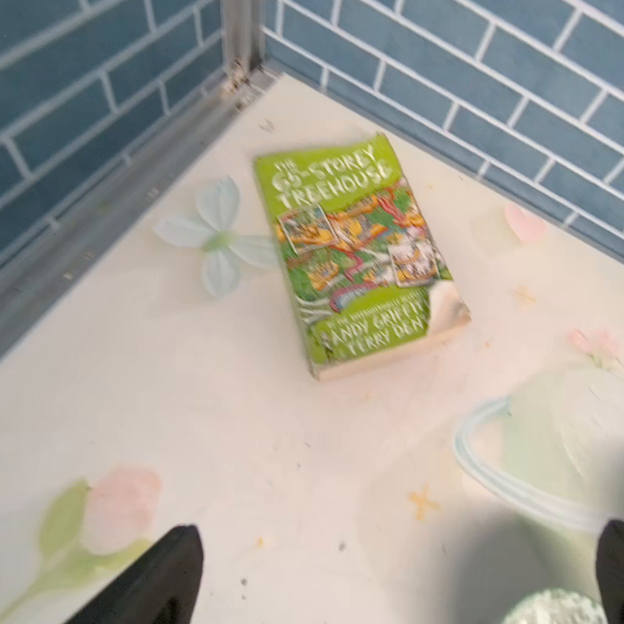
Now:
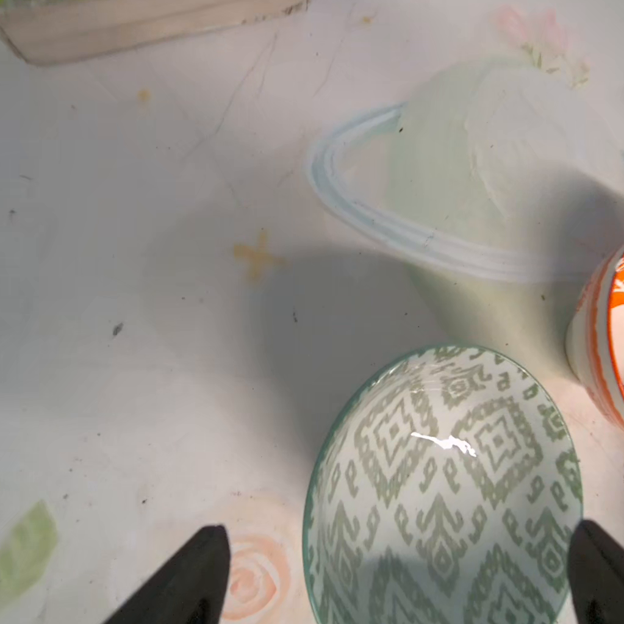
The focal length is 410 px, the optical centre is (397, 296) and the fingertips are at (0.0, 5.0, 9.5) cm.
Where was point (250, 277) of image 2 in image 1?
[417, 516]
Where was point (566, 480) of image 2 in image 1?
out of view
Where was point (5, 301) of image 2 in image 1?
[289, 521]
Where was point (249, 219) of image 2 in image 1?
[417, 475]
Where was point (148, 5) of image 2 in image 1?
[383, 355]
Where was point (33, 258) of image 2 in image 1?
[305, 494]
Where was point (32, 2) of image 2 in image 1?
[336, 361]
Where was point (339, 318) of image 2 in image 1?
[472, 552]
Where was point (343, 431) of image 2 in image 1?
out of view
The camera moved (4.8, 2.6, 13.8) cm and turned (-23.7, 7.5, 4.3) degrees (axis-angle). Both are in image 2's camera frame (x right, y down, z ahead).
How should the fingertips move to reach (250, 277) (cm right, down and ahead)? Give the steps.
In image 1: (417, 516)
Lens distortion: small
Without the rotation = (417, 516) rotated by (23.7, -7.5, -4.3) degrees = (372, 328)
Shift in x = 372 - 250 = 122 px
Pixels from centre = 372 - 397 = -25 px
Depth = (focal length * move right - pixels from centre * move ahead) / shift = (410 * 4.8 - (-25) * 13.8) / 122 = (1968 - (-345)) / 122 = 2313 / 122 = 19.0 cm
Right of the camera = (x - centre x) * depth / focal length = (250 - 397) * 19.0 / 410 = -6.8 cm
Down from the camera = (y - centre y) * depth / focal length = (277 - 296) * 19.0 / 410 = -0.9 cm
Offset = (right, down, depth) - fingertips = (-6.8, -0.9, 19.0) - (0.0, 5.0, 9.5) = (-6.8, -5.9, 9.5) cm
Would closing now pinch that exact spot? no
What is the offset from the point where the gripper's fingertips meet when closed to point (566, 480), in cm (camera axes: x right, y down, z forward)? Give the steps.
In image 1: out of view, so can't triangulate
Depth by eye ~ 17.8 cm
Right of the camera ~ 7.4 cm
Down from the camera ~ 7.5 cm
Offset = (right, down, depth) - fingertips = (7.4, 7.5, 17.8) - (0.0, 5.0, 9.5) = (7.4, 2.5, 8.3) cm
Would closing now pinch that exact spot? no
